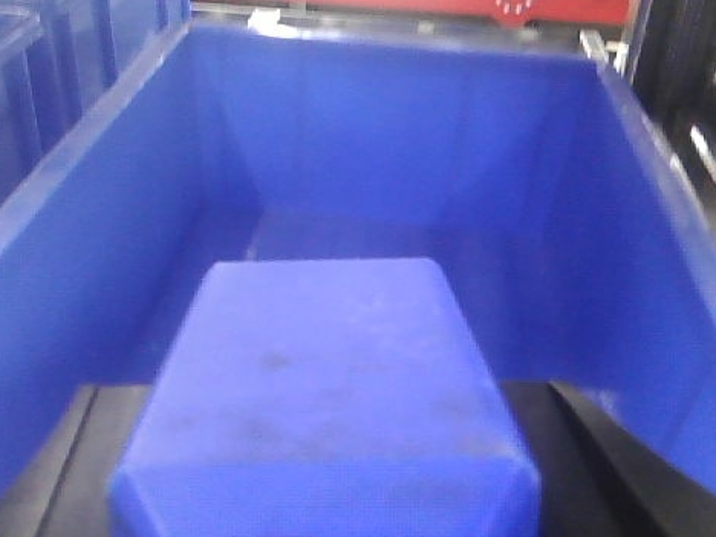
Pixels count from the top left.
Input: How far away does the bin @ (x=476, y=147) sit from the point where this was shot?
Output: 64.6 cm
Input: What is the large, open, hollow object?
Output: A blue plastic bin
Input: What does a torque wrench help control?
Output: How tightly a fastener is turned
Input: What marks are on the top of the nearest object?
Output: Faint dark smudges
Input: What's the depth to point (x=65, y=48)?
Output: 66.8 cm
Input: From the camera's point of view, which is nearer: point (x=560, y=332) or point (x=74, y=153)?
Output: point (x=74, y=153)
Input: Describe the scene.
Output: A blue block-like object is close to the camera, between dark gripper parts at the lower edge. Behind it is a large open blue bin that looks empty. Part of another blue container is at the left, and something red with a white marking is at the top.
